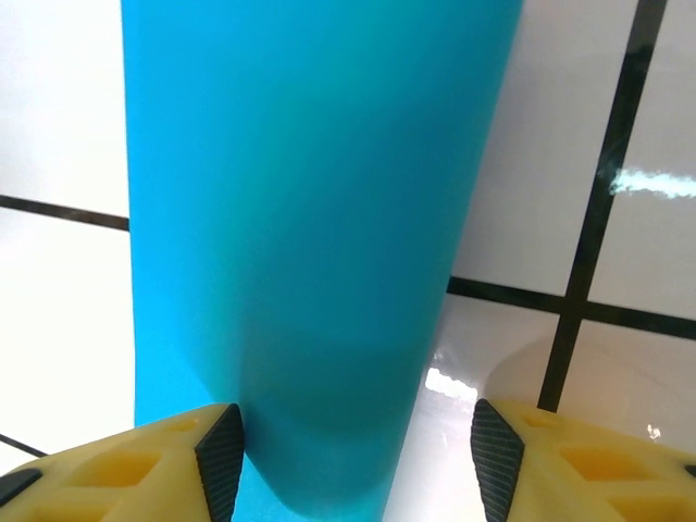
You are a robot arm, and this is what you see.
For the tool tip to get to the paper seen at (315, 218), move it nine millimetres to the left, forty-one millimetres up and sixteen millimetres forward.
